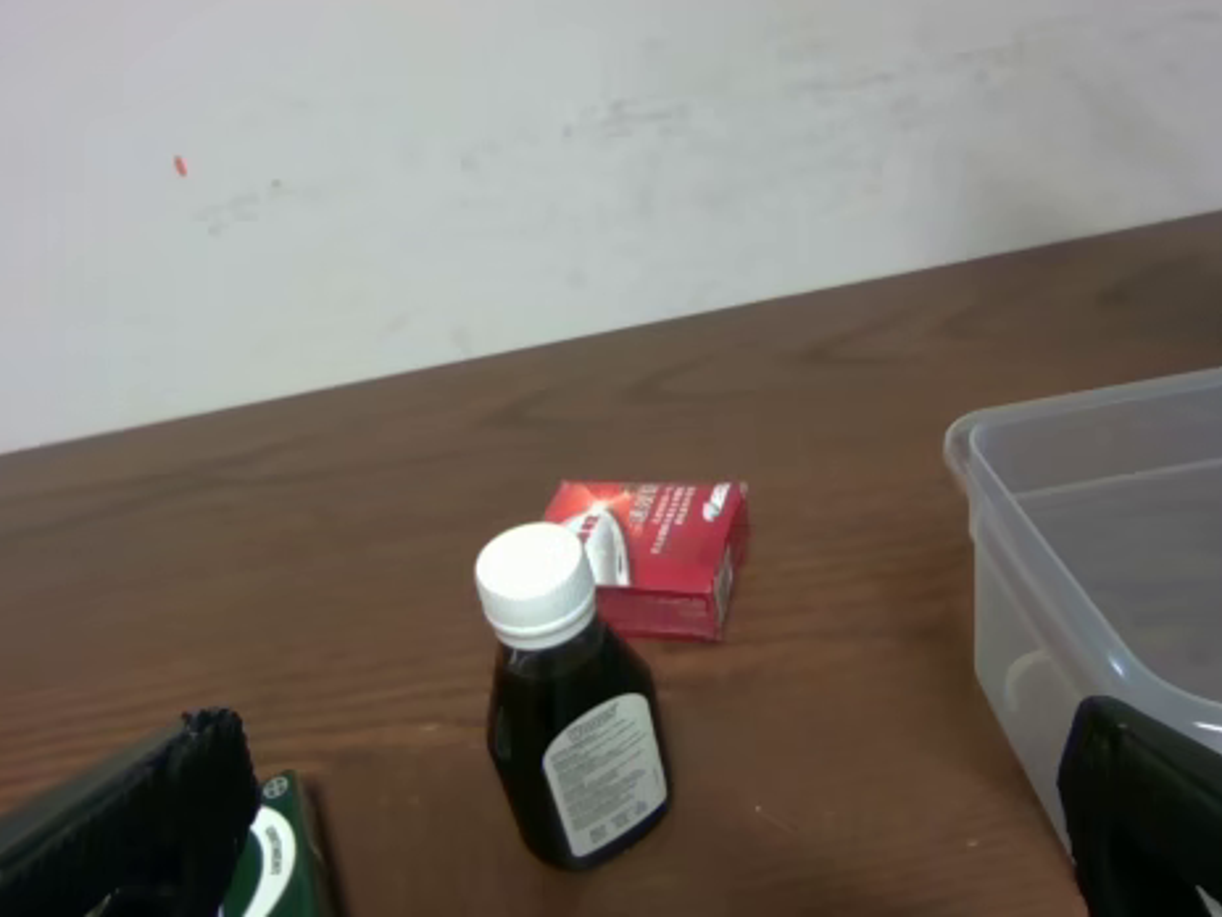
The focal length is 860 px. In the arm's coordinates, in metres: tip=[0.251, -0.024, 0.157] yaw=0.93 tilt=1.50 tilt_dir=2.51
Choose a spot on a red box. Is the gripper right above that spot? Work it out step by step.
Red box: at (662, 530)
Spot straight below the gripper: below the image
Offset right in the image ≈ -0.007 m
Offset up in the image ≈ 0.219 m
Image right, in the arm's axes = (cos(yaw), sin(yaw)) = (cos(0.93), sin(0.93)) = (0.598, 0.802)
Image up, in the arm's axes = (-sin(yaw), cos(yaw)) = (-0.802, 0.598)
Move = offset right × image right + offset up × image up = -0.007 × (0.598, 0.802) + 0.219 × (-0.802, 0.598) = (-0.180, 0.125) m
Goal = tip + move = (0.251, -0.024) + (-0.180, 0.125) = (0.071, 0.101) m
Length of the move = √((-0.180)² + 0.125²) = 0.219 m
Lined up (within 0.02 m)? 0.219 ≥ 0.02, so no
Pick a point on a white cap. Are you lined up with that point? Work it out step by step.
White cap: at (533, 565)
Spot straight below the gripper: below the image
Offset right in the image ≈ -0.035 m
Offset up in the image ≈ 0.110 m
Image right, in the arm's axes = (cos(yaw), sin(yaw)) = (cos(0.93), sin(0.93)) = (0.598, 0.802)
Image up, in the arm's axes = (-sin(yaw), cos(yaw)) = (-0.802, 0.598)
Move = offset right × image right + offset up × image up = -0.035 × (0.598, 0.802) + 0.110 × (-0.802, 0.598) = (-0.109, 0.038) m
Goal = tip + move = (0.251, -0.024) + (-0.109, 0.038) = (0.142, 0.014) m
Length of the move = √((-0.109)² + 0.038²) = 0.115 m
Lined up (within 0.02 m)? 0.115 ≥ 0.02, so no
